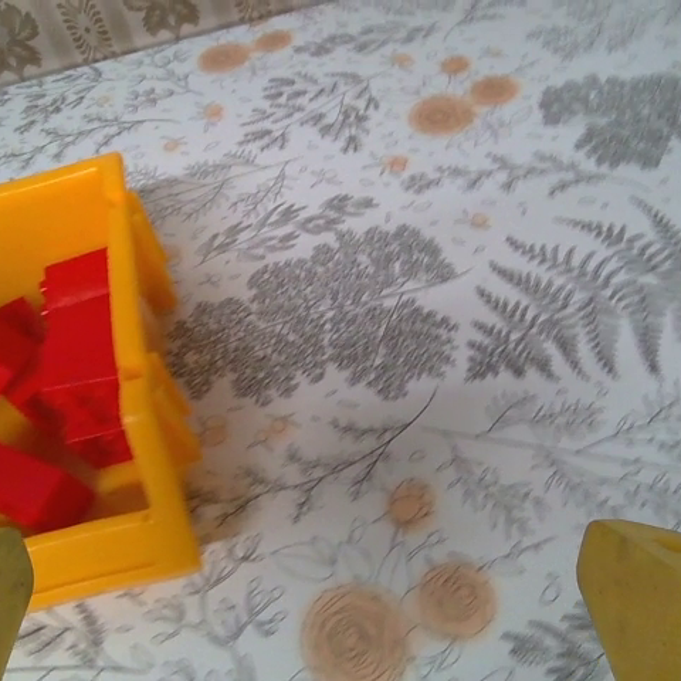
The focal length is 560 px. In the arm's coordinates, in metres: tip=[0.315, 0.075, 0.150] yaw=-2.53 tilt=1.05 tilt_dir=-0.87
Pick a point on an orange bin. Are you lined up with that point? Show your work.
Orange bin: pixel (145, 427)
Where the gripper would land, going straight down: (360, 641)
Gap right in the picture ≈ -0.061 m
Gap up in the picture ≈ 0.056 m
Picture right, in the arm's axes = (cos(yaw), sin(yaw)) = (cos(-2.53), sin(-2.53)) = (-0.819, -0.574)
Picture up, in the arm's axes = (-sin(yaw), cos(yaw)) = (0.574, -0.819)
Move = gap right × picture right + gap up × picture up = -0.061 × (-0.819, -0.574) + 0.056 × (0.574, -0.819) = (0.082, -0.011) m
New position = tip + move = (0.315, 0.075) + (0.082, -0.011) = (0.397, 0.064) m
Distance to move = √(0.082² + (-0.011)²) = 0.083 m
Lined up (within 0.02 m)? 0.083 ≥ 0.02, so no
